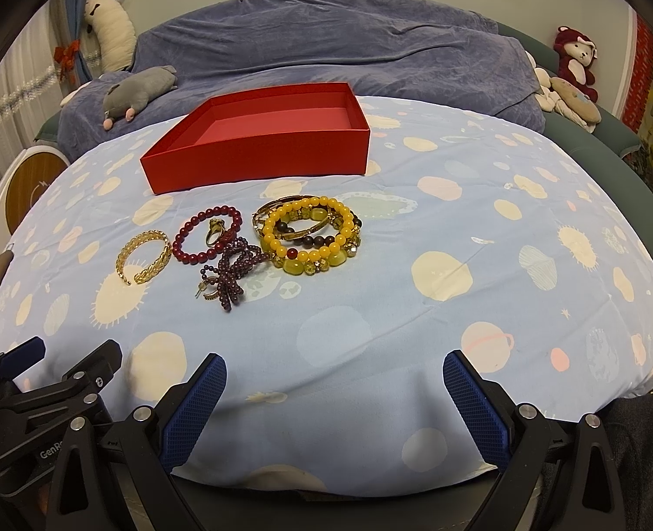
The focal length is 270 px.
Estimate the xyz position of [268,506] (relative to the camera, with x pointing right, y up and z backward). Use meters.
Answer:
(-0.031, -0.119, -0.092)

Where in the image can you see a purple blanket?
(334,36)

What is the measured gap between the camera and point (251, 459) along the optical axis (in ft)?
0.34

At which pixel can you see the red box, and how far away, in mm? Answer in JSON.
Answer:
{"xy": [264, 128], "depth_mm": 357}

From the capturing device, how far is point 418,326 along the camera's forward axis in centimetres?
15.1

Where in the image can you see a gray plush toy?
(138,91)

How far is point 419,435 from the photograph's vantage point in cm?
11.0

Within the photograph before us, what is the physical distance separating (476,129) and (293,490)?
53.3 centimetres

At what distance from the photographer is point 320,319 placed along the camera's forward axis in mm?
159

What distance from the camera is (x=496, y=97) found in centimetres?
79.1

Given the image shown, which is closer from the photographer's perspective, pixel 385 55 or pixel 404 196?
pixel 404 196

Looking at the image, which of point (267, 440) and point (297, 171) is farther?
point (297, 171)

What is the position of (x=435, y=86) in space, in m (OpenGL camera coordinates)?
(0.401, 0.683, -0.796)

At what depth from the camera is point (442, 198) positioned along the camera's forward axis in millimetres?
235

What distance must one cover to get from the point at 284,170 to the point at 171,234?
123 millimetres

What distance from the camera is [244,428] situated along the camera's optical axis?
0.380ft

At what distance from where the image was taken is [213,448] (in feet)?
0.35

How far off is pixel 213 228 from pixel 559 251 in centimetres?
32.3

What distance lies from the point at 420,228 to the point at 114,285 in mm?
263

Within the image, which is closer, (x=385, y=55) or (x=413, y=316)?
(x=413, y=316)

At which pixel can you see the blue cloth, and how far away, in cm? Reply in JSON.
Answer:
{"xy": [421, 197], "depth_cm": 23.5}
